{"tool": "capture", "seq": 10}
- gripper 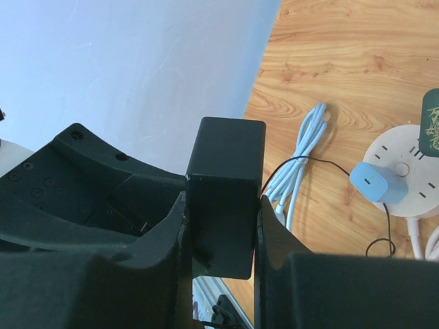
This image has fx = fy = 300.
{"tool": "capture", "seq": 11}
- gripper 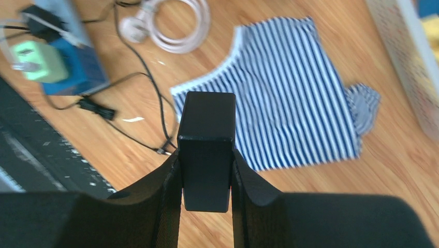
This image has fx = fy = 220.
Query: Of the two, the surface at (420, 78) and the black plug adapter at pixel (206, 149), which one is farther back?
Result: The surface at (420, 78).
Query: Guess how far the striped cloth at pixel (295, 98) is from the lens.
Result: 0.344 m.
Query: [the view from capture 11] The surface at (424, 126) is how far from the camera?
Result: 0.353 m.
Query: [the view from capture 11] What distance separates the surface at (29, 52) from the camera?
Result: 0.237 m.
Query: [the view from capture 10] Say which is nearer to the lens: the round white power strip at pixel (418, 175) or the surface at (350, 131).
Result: The round white power strip at pixel (418, 175).
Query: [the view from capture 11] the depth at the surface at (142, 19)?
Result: 0.351 m.
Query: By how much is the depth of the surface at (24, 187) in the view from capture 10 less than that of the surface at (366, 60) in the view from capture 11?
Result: 0.188 m.
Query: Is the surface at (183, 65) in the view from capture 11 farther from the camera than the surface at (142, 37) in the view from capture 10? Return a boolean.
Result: False
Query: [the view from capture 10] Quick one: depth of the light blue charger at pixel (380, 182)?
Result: 0.278 m.
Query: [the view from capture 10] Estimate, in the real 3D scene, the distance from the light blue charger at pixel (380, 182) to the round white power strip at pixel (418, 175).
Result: 0.048 m.
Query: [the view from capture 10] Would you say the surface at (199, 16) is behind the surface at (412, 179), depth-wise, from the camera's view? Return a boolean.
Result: True
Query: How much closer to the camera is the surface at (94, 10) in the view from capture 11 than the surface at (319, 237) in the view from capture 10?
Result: 0.057 m.
